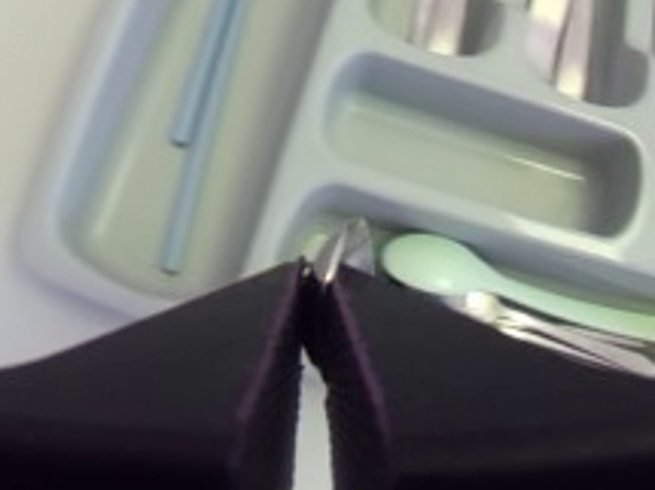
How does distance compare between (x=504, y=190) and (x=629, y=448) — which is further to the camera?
(x=504, y=190)

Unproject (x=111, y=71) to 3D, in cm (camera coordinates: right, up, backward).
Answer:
(-8.2, 6.3, -24.6)

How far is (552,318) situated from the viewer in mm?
275

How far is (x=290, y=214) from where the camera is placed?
24.0cm

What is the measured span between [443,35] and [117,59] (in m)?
0.14

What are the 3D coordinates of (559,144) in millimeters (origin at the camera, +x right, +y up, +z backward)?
(94, 38, -269)

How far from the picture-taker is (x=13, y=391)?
2.09 inches

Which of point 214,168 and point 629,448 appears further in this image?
point 214,168

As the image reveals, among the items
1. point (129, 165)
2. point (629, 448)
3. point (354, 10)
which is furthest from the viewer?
point (129, 165)

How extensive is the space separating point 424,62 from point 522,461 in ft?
0.72

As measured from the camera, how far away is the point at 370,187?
0.793 feet

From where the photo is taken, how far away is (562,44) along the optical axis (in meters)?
0.30

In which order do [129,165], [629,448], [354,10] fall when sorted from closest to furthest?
[629,448], [354,10], [129,165]

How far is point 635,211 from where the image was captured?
248mm

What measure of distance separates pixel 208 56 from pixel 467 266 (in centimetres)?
13.7

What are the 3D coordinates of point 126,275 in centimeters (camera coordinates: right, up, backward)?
(-7.8, -1.4, -26.5)

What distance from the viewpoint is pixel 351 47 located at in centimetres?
24.5

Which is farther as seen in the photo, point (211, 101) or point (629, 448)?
point (211, 101)

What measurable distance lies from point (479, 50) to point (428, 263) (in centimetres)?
8.6

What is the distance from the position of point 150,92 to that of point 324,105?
83 mm

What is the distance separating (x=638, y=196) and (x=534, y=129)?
0.05 m

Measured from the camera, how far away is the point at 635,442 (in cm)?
4.6

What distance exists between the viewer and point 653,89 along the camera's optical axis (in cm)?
25.1
